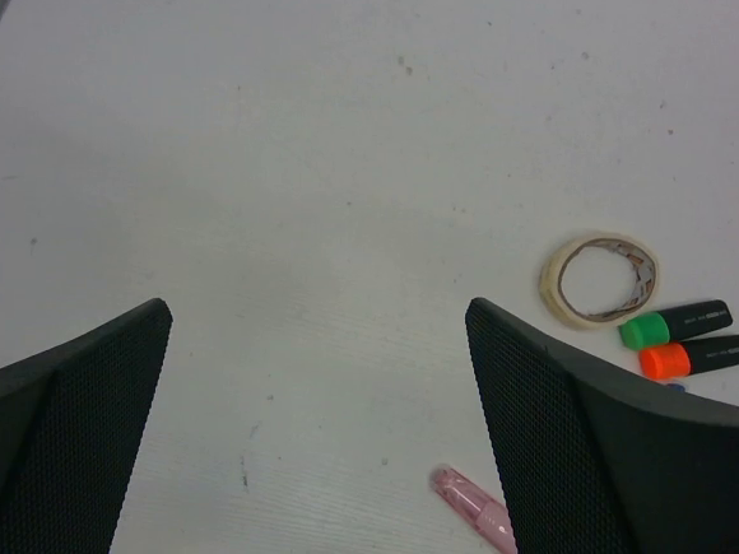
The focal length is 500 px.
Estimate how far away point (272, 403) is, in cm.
34.1
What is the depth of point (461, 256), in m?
0.393
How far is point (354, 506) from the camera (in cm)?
33.8
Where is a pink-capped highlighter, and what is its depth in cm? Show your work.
Pixel: (486, 515)
Edge pixels: (466, 521), (489, 496)
Size in pixels = √((489 - 466)² + (521 - 496)²) = 34 px
True size ≈ 2.4 cm
Depth = focal length · true size / size in pixels = 500 · 2.4 / 34 = 35.3 cm
